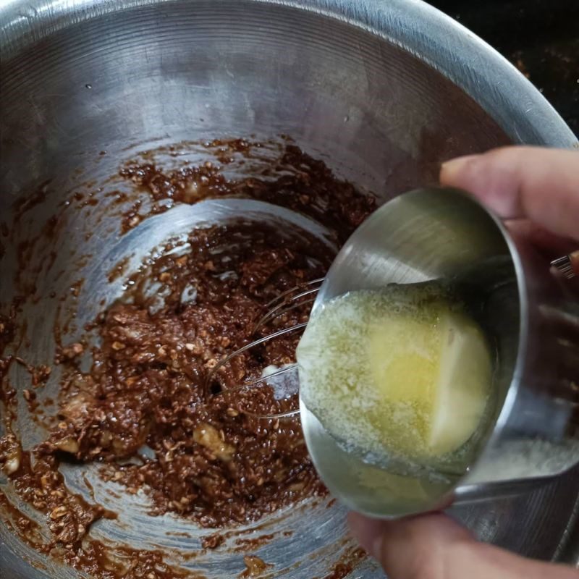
1. What depth does the camera see the point at (10, 247) at? Use a full sentence.
In this image, the depth of the point at (10, 247) is roughly 27.5 centimeters.
2. Compute the depth of the wire whisk in camera coordinates. Use a full sentence.
From the lens, the wire whisk is about 28.5 centimeters away.
3. What is the depth separation between the point at (399, 365) and the point at (289, 142), the farther of the two? Use a full sentence.
In this image, the point at (289, 142) is behind the point at (399, 365) by roughly 9.1 centimeters.
